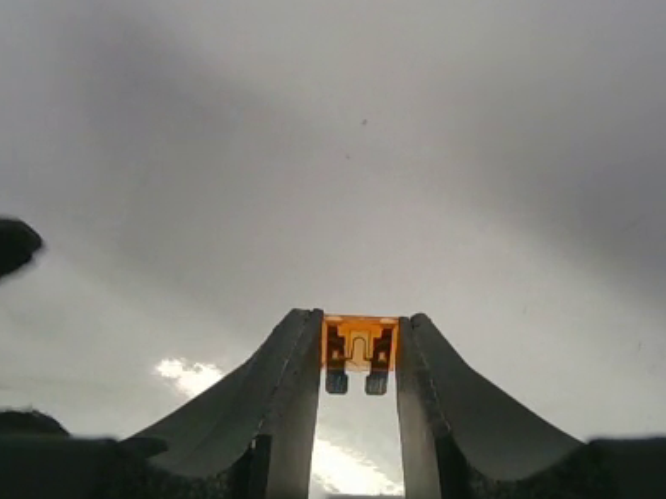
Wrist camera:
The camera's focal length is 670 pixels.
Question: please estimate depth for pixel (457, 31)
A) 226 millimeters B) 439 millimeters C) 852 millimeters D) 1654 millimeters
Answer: A

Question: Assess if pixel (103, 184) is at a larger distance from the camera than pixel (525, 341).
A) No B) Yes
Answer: B

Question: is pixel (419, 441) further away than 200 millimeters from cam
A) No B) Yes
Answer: A

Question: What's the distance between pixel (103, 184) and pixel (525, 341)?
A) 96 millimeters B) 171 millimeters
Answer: B

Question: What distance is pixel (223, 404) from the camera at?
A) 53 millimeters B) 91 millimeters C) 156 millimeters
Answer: B

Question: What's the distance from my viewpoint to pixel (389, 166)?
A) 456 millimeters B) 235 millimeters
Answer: B

